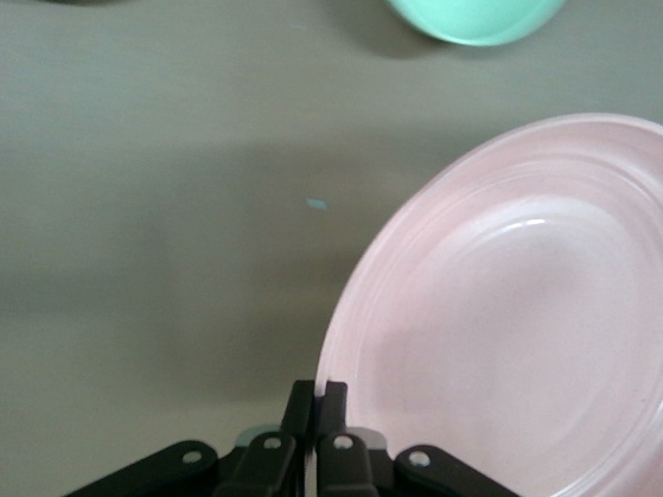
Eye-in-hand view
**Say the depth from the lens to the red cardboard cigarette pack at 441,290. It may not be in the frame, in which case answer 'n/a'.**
n/a

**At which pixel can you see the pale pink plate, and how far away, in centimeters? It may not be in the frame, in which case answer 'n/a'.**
535,330, 20 centimetres

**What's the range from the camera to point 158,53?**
31 centimetres

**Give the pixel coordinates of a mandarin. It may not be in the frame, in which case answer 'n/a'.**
n/a

